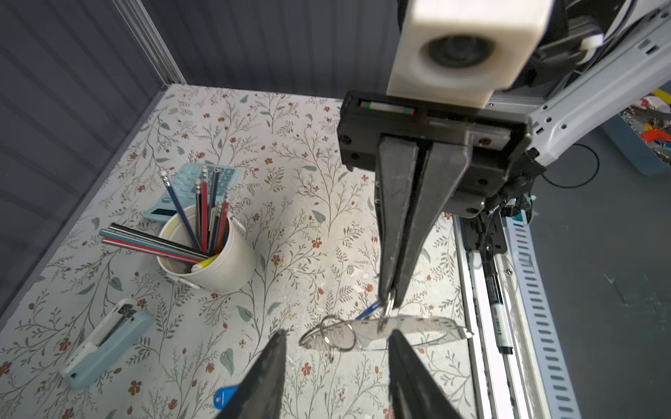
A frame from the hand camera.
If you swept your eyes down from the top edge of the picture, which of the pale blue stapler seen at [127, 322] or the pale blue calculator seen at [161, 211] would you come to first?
the pale blue calculator

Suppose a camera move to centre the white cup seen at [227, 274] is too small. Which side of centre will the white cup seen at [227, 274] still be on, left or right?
left

